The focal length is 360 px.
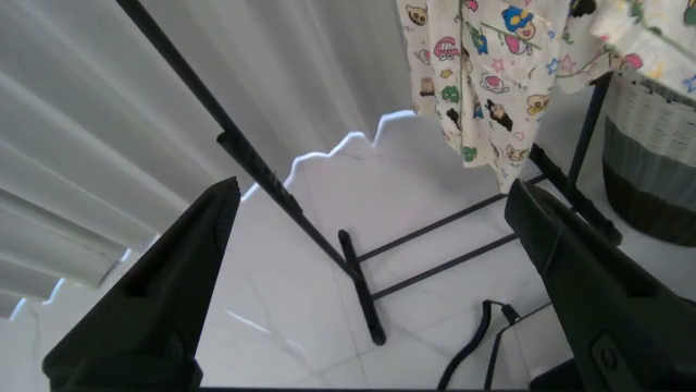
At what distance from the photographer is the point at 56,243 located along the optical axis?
4.492 feet

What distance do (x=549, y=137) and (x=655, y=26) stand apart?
3.043 feet

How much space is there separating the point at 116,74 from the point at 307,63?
575mm

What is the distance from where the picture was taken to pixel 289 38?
1109 mm

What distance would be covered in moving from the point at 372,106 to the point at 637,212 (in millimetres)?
914

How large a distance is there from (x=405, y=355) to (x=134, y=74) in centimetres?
114.5

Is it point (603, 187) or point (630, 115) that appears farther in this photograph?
point (603, 187)

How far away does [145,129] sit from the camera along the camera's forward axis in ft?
3.909

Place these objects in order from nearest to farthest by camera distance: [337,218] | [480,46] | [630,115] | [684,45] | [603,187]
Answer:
[684,45]
[480,46]
[630,115]
[603,187]
[337,218]

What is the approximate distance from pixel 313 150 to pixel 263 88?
0.375m

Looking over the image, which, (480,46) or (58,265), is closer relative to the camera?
(480,46)

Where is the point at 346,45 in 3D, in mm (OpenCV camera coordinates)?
(1, -510, 1175)

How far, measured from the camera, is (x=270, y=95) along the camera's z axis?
1.253m

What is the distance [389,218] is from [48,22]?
111.2 centimetres

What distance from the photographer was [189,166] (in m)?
1.382

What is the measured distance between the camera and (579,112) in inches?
48.59

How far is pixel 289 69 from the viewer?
1.189 m

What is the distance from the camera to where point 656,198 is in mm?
846

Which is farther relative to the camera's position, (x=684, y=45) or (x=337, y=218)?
(x=337, y=218)

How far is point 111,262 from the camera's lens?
1.545 meters

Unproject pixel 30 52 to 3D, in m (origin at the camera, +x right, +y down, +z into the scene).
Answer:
(-0.819, -0.378, 0.905)

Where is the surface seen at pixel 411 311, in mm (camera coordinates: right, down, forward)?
(198, 343, 1065)

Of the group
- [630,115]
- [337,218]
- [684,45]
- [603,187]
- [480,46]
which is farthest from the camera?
[337,218]
